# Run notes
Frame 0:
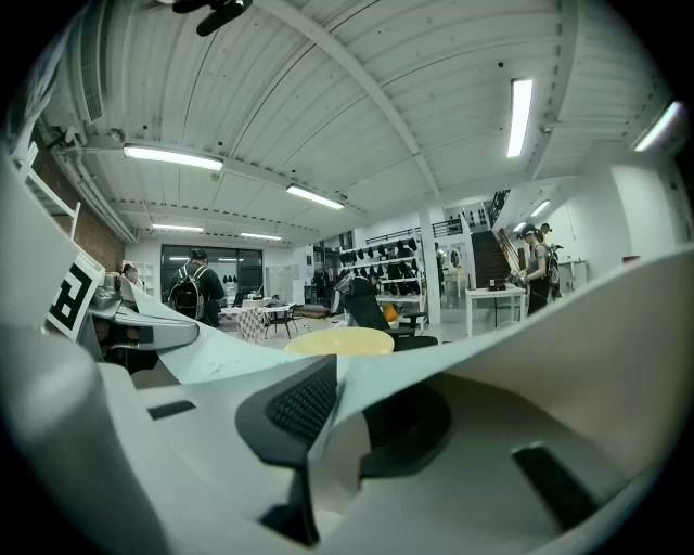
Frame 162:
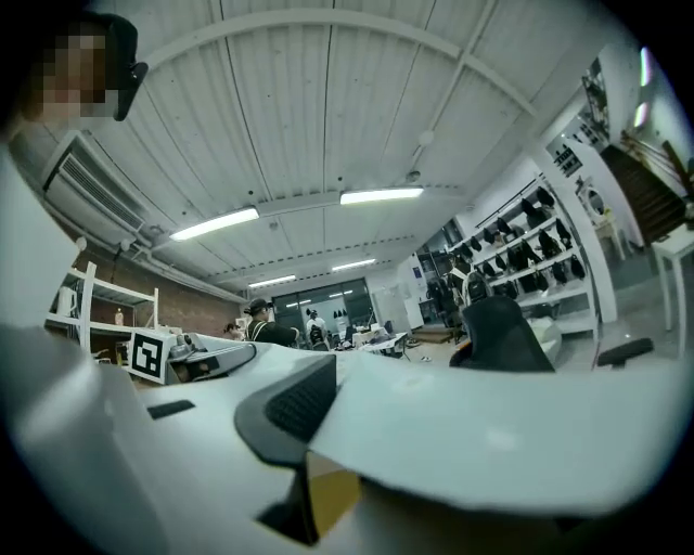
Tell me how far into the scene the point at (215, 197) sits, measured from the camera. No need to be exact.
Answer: ~1.6 metres
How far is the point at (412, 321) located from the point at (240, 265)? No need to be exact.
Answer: ~5.0 metres
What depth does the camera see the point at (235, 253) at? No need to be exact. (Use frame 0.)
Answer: ~4.3 metres
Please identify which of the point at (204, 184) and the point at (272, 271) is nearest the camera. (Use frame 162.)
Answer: the point at (204, 184)
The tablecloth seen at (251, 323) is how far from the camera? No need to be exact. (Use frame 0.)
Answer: ~2.0 metres
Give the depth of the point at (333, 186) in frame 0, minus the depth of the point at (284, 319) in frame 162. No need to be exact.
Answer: -1.5 metres
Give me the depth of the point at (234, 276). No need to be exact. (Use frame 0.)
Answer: ~4.3 metres
